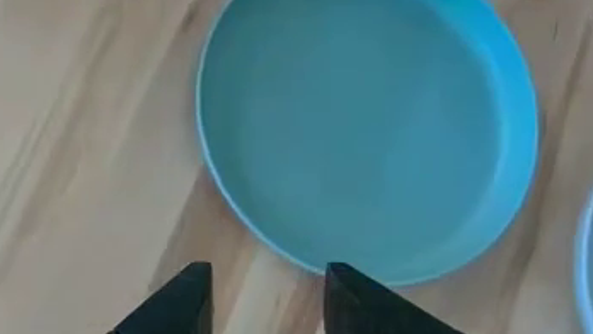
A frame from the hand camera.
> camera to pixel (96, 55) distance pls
0.285 metres
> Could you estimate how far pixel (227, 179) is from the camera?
0.276 metres
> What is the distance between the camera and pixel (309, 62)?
0.313 metres
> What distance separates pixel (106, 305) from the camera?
0.259 metres
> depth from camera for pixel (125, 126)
0.281 metres
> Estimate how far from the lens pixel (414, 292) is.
0.304 metres
